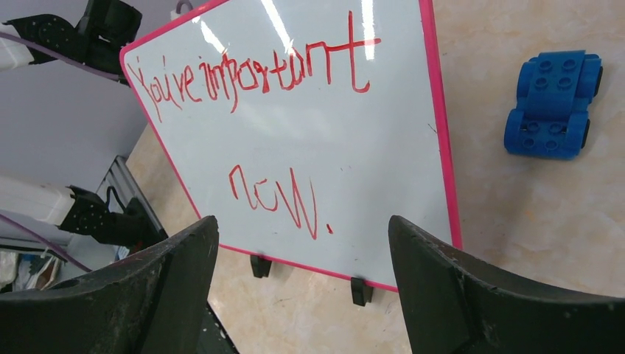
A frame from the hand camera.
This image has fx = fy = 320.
I need to line up with the blue toy car at x=547, y=125. How far sideways?
Answer:
Right by 20.8 centimeters
